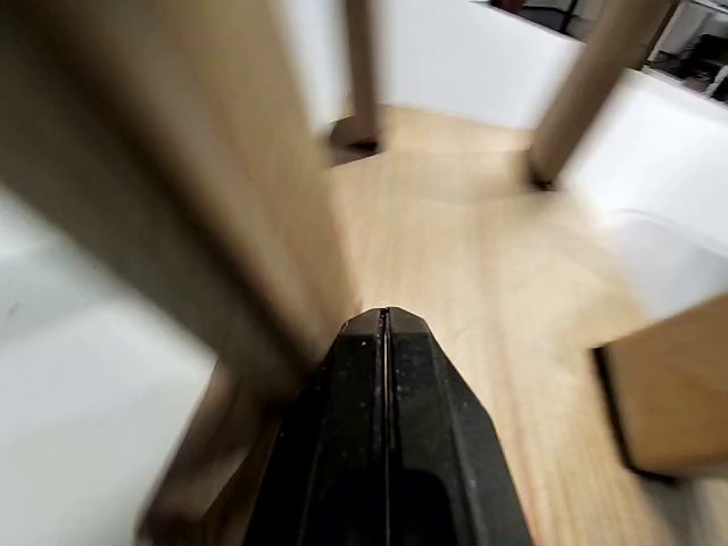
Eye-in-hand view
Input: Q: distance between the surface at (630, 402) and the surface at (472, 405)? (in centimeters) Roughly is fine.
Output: 7 cm
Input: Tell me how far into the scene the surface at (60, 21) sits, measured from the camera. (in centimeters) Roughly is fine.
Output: 3 cm
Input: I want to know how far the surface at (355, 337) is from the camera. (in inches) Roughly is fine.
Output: 3 in
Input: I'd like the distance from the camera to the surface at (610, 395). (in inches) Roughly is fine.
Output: 4 in
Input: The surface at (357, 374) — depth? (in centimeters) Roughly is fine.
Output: 6 cm
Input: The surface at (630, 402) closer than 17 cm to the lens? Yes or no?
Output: Yes
